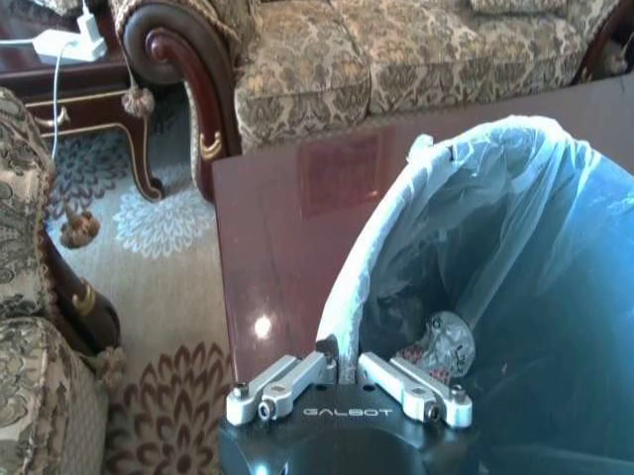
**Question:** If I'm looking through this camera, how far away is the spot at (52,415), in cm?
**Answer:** Depth: 59.2 centimeters.

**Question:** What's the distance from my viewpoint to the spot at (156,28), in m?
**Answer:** Estimated at 0.982 meters.

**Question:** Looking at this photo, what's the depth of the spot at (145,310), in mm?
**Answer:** Its depth is about 1163 millimeters.

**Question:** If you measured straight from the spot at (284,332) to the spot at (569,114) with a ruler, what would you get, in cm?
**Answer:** Around 102.8 centimeters, point to point.

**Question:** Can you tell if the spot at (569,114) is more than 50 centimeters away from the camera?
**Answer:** yes

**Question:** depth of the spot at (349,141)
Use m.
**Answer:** Maybe 0.871 meters.

